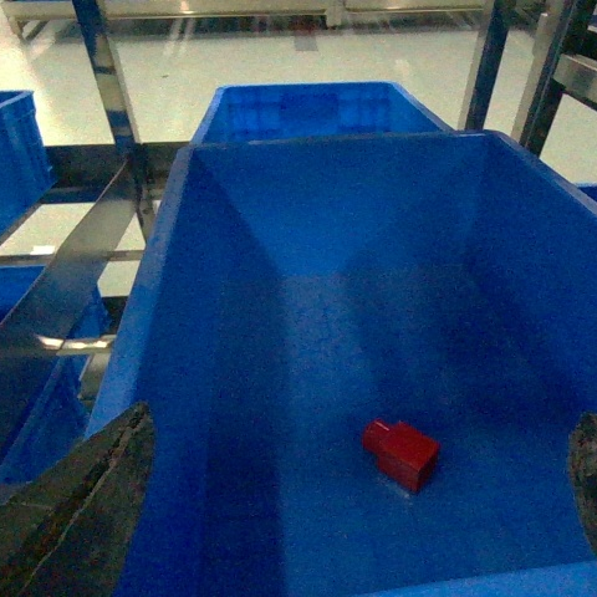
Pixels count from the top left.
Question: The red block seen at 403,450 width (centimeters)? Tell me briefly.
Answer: Close to 6.0 cm.

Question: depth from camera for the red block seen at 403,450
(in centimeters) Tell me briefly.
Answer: Its depth is about 37.7 cm.

